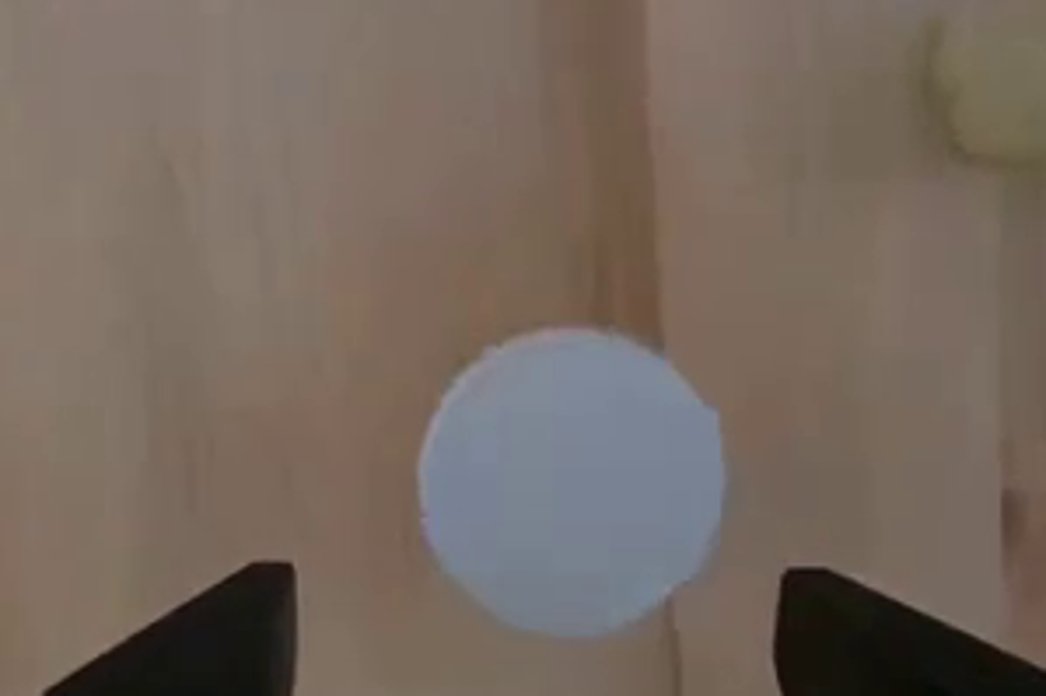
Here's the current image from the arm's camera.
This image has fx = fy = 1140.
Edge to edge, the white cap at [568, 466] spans 0.027 meters.
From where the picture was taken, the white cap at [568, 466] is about 0.103 meters away.
